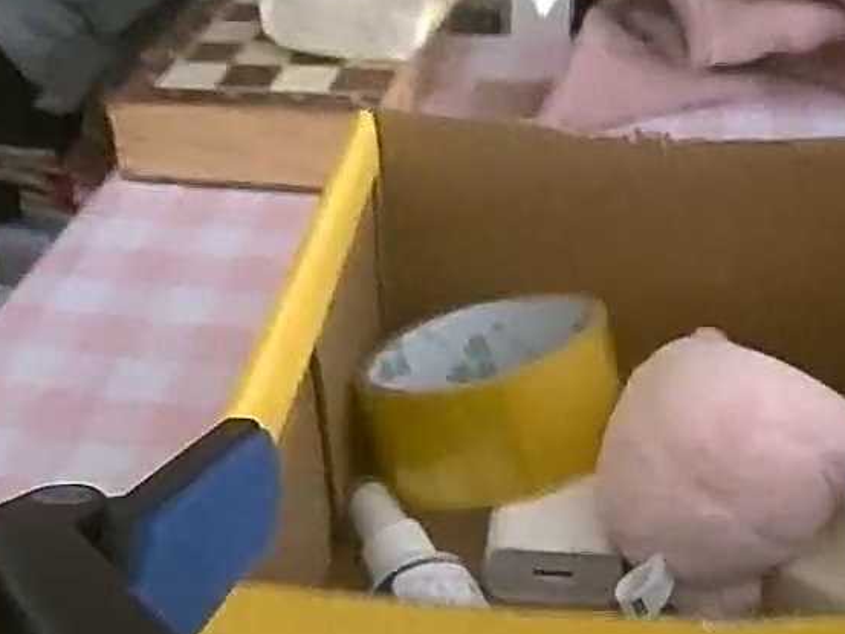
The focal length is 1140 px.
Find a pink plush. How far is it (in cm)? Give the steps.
Pixel: (725, 466)
Edge pixels: (637, 560), (796, 370)
Span in pixels = sqrt((796 - 637)^2 + (560 - 370)^2) = 248 px
Physical span ≈ 7.1 cm
Depth = focal length * physical span / span in pixels = 1140 * 7.1 / 248 = 32.6 cm
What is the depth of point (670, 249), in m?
0.408
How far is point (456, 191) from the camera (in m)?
0.404
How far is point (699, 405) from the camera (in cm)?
31.6
